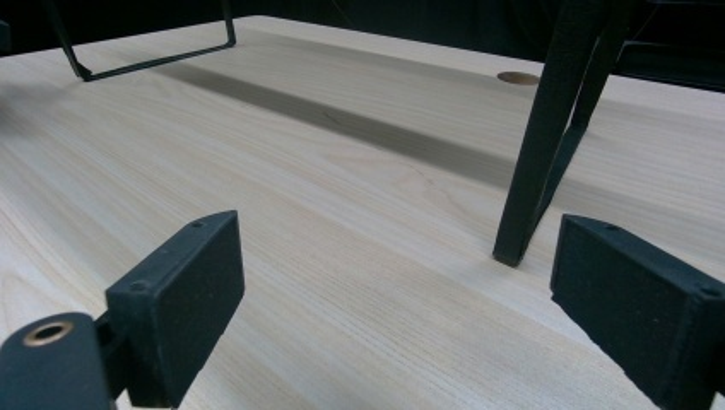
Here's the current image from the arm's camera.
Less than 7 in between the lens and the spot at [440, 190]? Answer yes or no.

yes

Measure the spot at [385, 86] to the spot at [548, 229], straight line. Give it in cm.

15.9 cm

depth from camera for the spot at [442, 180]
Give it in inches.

5.8 in

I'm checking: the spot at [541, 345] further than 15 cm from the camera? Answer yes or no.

no

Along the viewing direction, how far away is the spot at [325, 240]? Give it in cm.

11.8 cm

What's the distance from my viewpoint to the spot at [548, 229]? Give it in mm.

122 mm

